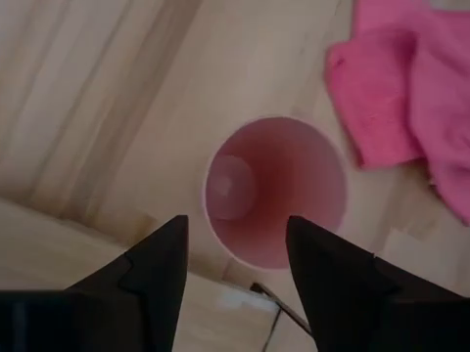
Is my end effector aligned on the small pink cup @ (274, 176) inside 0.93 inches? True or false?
False.
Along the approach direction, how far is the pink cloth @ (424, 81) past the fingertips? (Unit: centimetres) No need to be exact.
21 centimetres.
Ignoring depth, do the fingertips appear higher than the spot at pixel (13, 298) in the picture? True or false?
True.
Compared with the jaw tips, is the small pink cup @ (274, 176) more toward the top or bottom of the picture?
Top.
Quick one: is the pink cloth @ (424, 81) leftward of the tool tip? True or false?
False.
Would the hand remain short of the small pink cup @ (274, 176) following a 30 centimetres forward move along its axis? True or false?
False.
